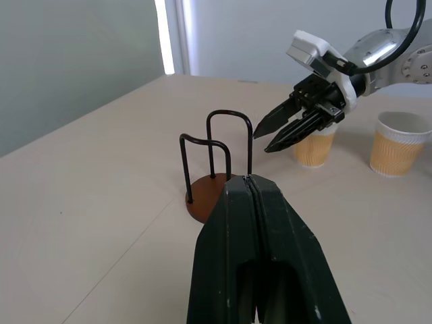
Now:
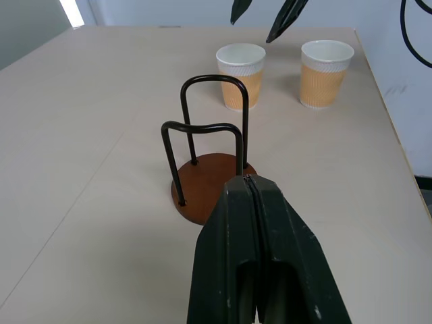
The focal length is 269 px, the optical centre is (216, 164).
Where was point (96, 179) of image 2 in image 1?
[168, 207]
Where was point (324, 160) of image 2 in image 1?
[392, 231]
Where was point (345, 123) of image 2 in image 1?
[418, 196]
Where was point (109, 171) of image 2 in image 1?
[180, 201]
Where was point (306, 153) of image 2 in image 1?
[372, 219]
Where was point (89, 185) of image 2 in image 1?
[161, 211]
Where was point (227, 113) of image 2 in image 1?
[294, 167]
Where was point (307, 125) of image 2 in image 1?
[376, 191]
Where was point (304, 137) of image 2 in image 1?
[371, 203]
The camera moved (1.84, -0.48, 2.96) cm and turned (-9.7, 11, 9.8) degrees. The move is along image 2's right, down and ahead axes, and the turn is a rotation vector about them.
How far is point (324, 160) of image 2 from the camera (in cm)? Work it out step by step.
Match in image 1: (392, 231)
Lens distortion: small
Without the rotation = (392, 231) rotated by (9.7, -11, -9.8) degrees = (328, 157)
Shift in x = 328 - 324 = 4 px, too small to triangulate
Depth by eye ≈ 33.9 cm
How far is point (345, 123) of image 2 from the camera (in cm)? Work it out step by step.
Match in image 1: (418, 196)
Lens distortion: too large to triangulate
Depth by eye ≈ 38.6 cm
